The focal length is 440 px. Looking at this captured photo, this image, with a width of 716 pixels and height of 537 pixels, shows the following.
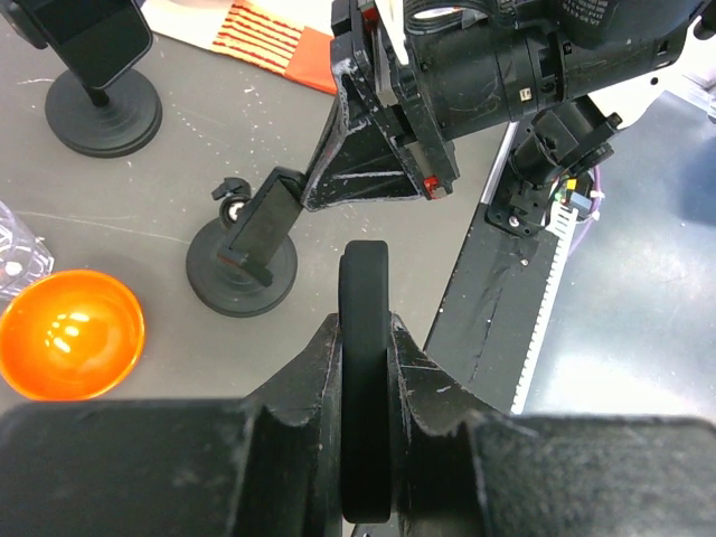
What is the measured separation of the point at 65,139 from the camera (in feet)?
1.47

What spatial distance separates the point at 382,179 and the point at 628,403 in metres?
0.45

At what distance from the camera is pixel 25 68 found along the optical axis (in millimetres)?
470

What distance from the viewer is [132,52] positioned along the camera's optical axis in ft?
1.23

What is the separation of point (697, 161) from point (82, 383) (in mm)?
830

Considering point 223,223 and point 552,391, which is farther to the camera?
point 552,391

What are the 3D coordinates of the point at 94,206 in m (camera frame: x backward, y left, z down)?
(-0.449, 0.279, -0.065)

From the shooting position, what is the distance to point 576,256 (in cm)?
55.7

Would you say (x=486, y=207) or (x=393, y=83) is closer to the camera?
(x=393, y=83)

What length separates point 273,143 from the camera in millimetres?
509

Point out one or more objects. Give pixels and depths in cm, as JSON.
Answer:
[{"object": "phone", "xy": [365, 336], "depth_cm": 11.0}, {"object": "stand", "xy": [256, 229], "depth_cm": 28.0}]

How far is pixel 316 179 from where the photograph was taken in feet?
0.88

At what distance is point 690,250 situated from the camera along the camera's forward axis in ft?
1.96

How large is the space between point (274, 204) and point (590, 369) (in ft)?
1.43

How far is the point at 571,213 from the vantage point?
572 mm

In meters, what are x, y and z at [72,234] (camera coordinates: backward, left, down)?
(-0.437, 0.295, -0.035)

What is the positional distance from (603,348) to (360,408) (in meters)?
0.52

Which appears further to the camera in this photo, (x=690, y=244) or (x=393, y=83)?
(x=690, y=244)
